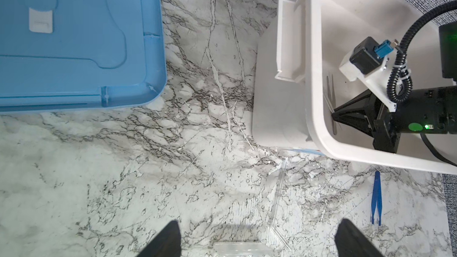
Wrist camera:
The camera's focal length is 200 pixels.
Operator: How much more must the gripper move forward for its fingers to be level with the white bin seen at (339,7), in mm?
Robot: 288 millimetres.
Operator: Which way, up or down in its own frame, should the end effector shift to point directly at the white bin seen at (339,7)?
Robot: You'd move up.
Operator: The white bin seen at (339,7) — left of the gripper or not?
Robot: no
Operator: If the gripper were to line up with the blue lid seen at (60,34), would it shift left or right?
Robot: For the blue lid seen at (60,34), it's left.
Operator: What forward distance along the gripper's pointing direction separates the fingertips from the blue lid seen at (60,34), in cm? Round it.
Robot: 19 centimetres.
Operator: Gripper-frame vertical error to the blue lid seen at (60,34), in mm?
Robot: The gripper should go 60 millimetres up.
